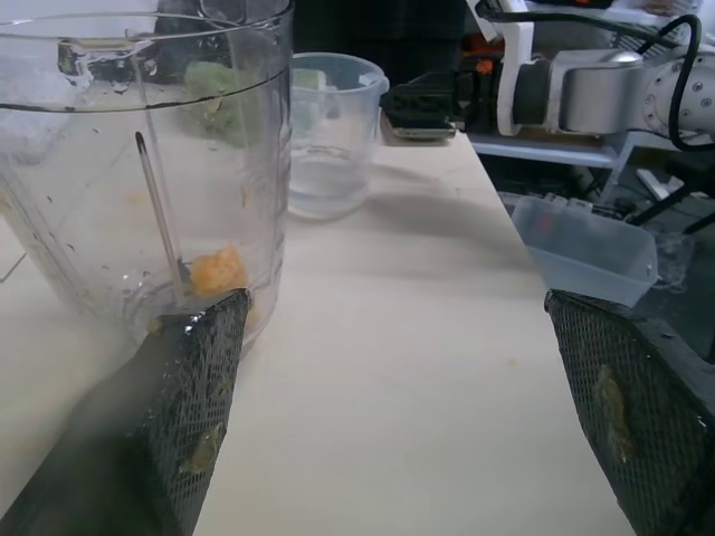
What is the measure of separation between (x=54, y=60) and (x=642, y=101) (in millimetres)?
361

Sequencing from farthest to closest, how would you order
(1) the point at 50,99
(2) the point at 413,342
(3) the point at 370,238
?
(3) the point at 370,238, (2) the point at 413,342, (1) the point at 50,99

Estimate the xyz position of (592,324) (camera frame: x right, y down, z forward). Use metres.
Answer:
(0.044, 0.010, 0.081)

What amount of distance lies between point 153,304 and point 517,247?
0.940ft

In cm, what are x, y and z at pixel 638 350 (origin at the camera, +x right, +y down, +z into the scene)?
(4.4, 1.3, 6.8)

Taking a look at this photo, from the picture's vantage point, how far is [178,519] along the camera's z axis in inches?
2.48

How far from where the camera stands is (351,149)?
36.0cm

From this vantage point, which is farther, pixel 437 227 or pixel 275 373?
pixel 437 227

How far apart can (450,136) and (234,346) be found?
1.518 ft

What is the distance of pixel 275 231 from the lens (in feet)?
0.718

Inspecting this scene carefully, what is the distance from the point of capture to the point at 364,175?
15.41 inches

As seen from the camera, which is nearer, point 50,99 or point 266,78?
point 50,99

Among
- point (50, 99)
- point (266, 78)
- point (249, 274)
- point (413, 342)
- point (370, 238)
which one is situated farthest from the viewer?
point (370, 238)

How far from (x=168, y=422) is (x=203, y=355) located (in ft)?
0.046

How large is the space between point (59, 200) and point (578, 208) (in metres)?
1.332

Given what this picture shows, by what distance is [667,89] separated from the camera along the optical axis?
0.990 ft

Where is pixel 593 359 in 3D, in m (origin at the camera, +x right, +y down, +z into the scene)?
(0.044, 0.017, 0.080)

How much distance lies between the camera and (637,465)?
67 millimetres

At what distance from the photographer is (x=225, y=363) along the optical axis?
3.25 inches

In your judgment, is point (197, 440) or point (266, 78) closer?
point (197, 440)

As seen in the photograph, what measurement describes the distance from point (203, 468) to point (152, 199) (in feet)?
0.337

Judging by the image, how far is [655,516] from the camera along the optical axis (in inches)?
2.49

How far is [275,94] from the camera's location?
0.161 m
